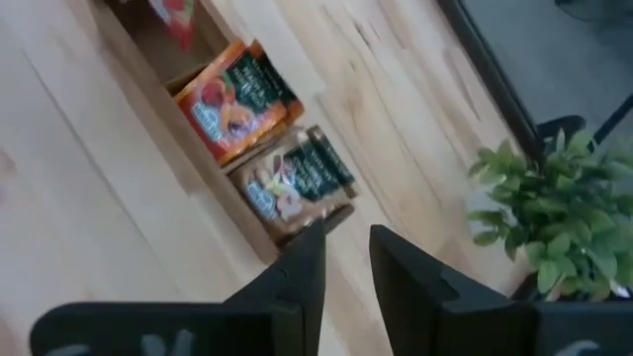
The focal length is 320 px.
(1) Determine whether point column 29, row 170 or point column 577, row 16 is closer to the camera.
Solution: point column 29, row 170
(2) If you measured straight from point column 278, row 94 to point column 567, row 54 with a ruler, what would you get (m)? Leave out the unit.
Solution: 2.588
(3) closest to cam between point column 278, row 94 and point column 377, row 182?
Solution: point column 278, row 94
(4) If you measured from the camera, would point column 14, row 230 or point column 574, row 52 be closer?
Solution: point column 14, row 230
(5) Under 1.2 m from the camera, point column 567, row 54? Write 1 for yes and 0 for no.
Solution: 0
